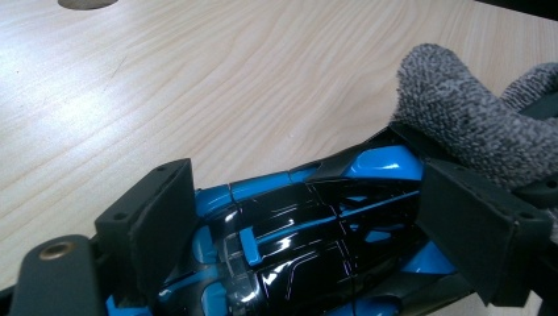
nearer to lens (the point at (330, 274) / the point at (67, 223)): The point at (330, 274).
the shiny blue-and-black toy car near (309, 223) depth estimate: 8.3 cm.
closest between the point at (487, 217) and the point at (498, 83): The point at (487, 217).
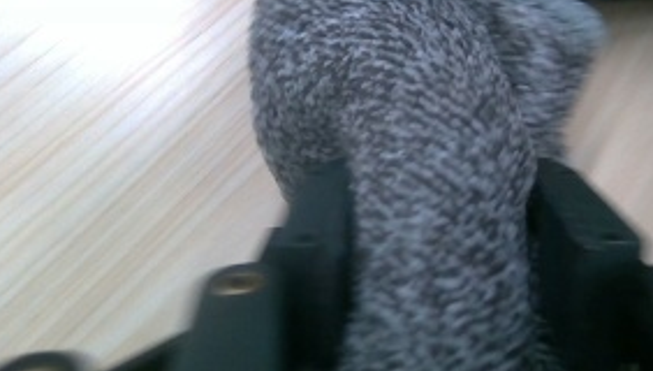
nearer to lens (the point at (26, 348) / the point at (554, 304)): The point at (554, 304).
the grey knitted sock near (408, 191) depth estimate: 7.9 cm.
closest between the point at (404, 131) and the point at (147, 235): The point at (404, 131).
